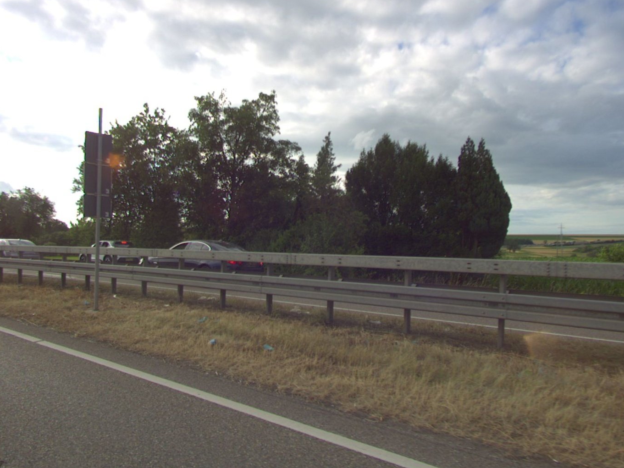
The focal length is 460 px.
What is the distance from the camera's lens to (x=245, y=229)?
2570 centimetres

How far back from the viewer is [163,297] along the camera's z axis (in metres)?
10.8

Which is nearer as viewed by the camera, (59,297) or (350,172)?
(59,297)

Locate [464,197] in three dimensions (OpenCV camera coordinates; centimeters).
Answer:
(813, -191, 2546)

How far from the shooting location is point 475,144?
26411 mm

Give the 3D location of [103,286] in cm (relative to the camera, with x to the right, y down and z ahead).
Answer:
(-604, 149, 1279)

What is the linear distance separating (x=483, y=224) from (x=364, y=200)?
6.62 meters

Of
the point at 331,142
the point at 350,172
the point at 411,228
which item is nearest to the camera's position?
the point at 411,228

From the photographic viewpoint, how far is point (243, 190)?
25558 mm

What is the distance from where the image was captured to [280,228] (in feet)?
89.0

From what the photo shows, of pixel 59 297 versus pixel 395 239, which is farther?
pixel 395 239

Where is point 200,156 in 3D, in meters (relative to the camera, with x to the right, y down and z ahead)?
(-6.95, -4.69, 27.87)

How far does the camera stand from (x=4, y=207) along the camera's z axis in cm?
4189

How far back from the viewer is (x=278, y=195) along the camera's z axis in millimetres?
25392

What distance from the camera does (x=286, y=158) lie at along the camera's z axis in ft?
87.0

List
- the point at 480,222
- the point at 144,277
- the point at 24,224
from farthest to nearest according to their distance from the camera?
the point at 24,224, the point at 480,222, the point at 144,277

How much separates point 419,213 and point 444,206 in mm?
1339

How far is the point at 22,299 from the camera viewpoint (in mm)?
10181

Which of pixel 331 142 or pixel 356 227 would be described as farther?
pixel 331 142

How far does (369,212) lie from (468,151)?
635 centimetres

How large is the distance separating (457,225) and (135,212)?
2175cm

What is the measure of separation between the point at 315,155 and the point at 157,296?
74.6 ft

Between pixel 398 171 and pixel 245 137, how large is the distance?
901cm
